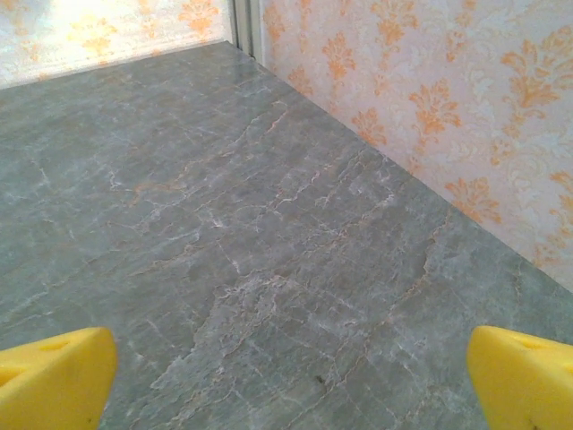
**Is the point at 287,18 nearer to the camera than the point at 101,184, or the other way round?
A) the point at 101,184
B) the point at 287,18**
A

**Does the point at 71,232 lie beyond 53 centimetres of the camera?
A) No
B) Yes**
A

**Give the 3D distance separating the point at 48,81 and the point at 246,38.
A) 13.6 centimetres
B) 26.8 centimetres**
B

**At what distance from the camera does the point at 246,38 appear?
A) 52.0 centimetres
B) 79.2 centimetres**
A

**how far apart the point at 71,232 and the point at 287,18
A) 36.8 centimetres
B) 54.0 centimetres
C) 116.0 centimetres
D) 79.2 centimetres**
A

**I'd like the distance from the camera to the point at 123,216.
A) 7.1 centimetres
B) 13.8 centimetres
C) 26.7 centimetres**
C

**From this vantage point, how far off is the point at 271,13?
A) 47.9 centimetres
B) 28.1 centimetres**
A

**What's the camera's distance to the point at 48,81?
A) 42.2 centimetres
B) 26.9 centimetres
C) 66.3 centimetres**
A

